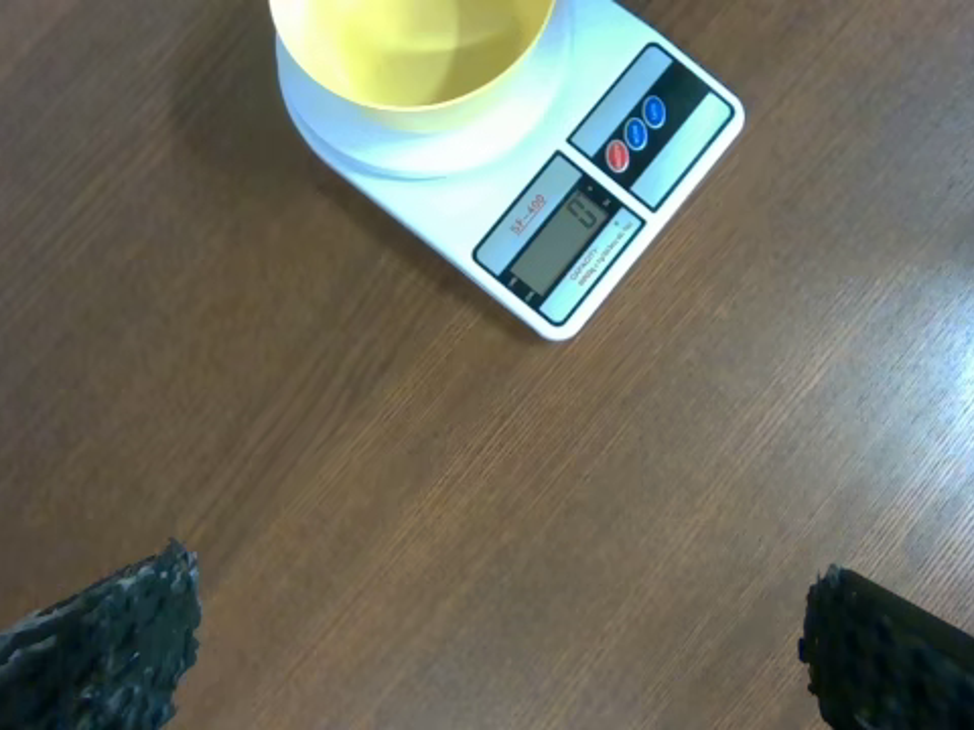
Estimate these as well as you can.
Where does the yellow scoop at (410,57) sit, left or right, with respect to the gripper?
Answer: Relative to the end effector, the yellow scoop at (410,57) falls on the left.
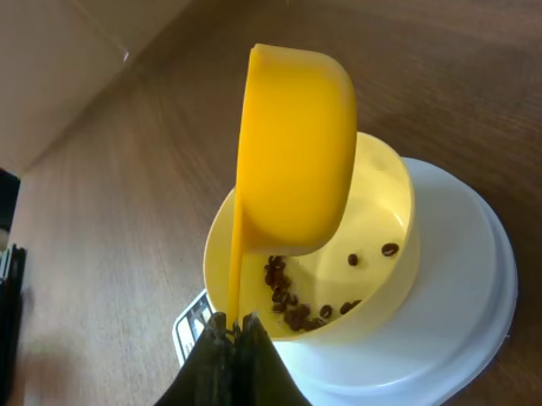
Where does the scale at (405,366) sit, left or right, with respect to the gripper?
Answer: Relative to the end effector, the scale at (405,366) falls on the right.
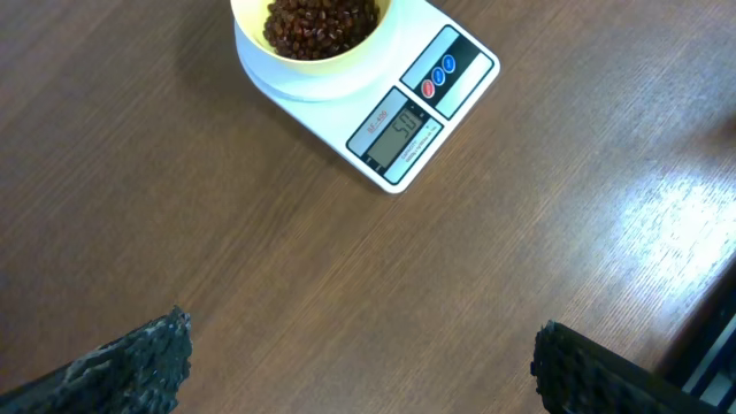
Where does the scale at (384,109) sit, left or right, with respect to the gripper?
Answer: Relative to the end effector, the scale at (384,109) falls on the right.
